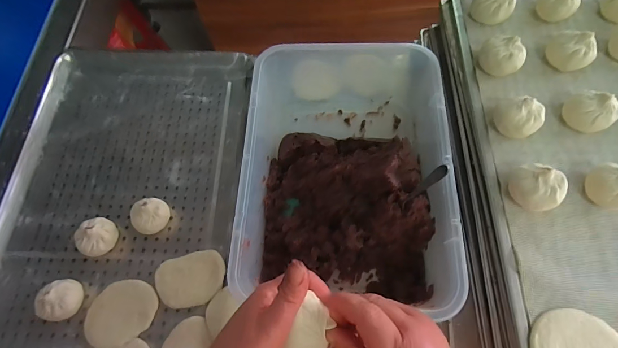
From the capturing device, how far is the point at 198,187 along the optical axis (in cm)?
58.1

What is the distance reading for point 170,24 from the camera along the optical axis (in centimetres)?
201.0

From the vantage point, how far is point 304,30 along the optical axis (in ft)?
3.986

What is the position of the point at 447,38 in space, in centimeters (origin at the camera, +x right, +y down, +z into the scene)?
(22.0, -21.5, 54.0)

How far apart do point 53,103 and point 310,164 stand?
0.509 metres

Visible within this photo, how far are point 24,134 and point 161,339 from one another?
44.4cm

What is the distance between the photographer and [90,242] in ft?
1.637

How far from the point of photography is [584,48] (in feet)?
1.503

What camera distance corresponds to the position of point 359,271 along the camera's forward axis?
1.669 feet

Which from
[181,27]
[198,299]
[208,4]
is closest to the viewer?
[198,299]

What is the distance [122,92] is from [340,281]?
53.6 cm

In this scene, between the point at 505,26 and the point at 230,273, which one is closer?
the point at 230,273

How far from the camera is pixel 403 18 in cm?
117.5

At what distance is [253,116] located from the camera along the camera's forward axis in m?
0.485

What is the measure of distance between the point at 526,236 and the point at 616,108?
196mm

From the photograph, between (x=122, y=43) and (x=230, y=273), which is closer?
(x=230, y=273)

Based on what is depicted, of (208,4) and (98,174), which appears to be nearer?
(98,174)

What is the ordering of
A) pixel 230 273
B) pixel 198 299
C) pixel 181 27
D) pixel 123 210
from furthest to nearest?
1. pixel 181 27
2. pixel 123 210
3. pixel 198 299
4. pixel 230 273

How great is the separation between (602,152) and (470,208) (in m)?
0.181

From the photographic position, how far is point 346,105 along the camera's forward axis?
63.0 centimetres

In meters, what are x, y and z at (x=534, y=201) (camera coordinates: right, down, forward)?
(0.256, 0.031, 0.386)

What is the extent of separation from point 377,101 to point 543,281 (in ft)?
1.241

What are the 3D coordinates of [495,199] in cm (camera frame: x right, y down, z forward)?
(22.9, 3.1, 41.6)
